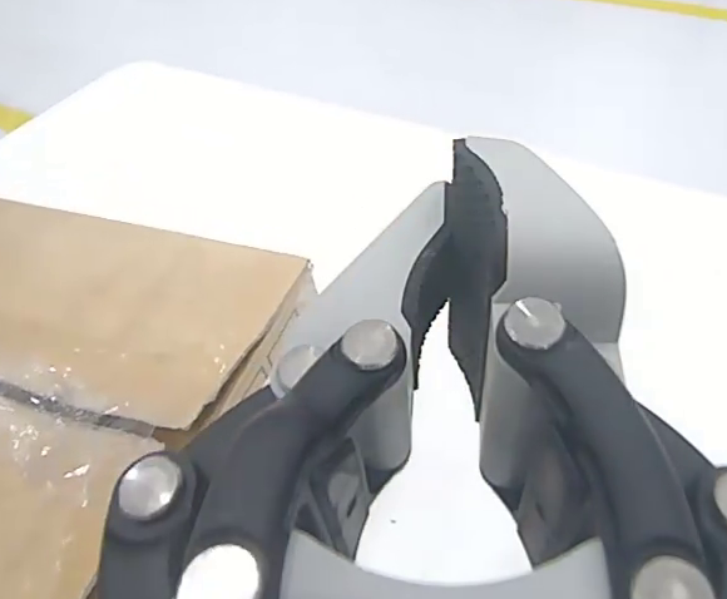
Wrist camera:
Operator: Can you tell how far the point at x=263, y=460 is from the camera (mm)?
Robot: 76
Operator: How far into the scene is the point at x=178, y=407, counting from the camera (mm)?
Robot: 309
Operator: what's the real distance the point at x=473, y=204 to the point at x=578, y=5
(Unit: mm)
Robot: 2362
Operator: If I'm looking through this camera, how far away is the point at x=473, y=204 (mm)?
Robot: 108
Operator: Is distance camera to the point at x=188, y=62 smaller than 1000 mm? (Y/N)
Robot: N
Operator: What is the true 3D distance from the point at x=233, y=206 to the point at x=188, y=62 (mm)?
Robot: 1749
